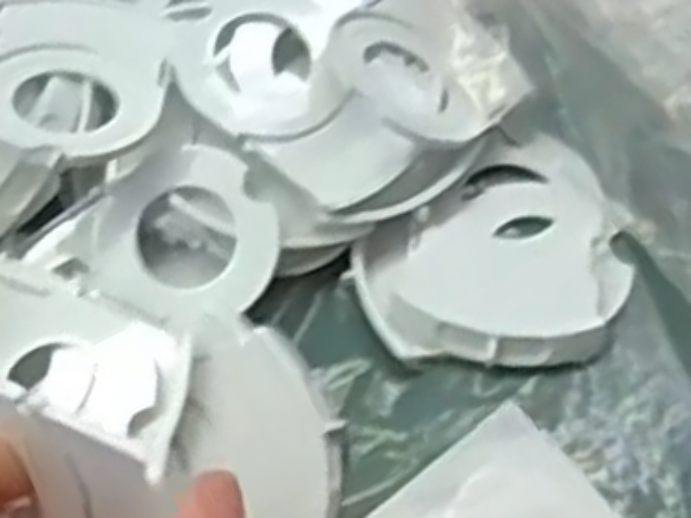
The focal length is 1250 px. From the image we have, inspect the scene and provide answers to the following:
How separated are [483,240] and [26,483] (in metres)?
0.166

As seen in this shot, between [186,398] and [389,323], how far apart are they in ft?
0.207

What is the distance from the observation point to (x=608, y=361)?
0.364 meters

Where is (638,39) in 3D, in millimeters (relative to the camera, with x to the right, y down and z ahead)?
(85, -64, 369)

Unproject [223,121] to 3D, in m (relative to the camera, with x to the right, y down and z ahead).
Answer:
(-0.035, -0.040, 0.360)

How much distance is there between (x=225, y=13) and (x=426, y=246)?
9.2 centimetres

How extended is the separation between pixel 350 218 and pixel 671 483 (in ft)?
0.366

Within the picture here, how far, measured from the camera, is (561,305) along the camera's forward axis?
359 millimetres

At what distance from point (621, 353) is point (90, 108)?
16.7cm

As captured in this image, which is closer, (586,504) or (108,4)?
(586,504)

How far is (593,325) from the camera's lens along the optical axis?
35.6cm

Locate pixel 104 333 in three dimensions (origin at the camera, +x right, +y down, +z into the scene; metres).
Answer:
(-0.065, 0.020, 0.337)

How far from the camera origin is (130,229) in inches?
14.24

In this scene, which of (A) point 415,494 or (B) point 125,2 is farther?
(B) point 125,2

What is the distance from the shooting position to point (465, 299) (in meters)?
0.360

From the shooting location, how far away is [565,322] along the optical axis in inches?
14.03

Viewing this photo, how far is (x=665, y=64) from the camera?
1.198 ft

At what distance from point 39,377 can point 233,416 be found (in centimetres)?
5.2

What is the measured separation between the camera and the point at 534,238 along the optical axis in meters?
0.377

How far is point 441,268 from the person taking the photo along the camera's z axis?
1.203ft
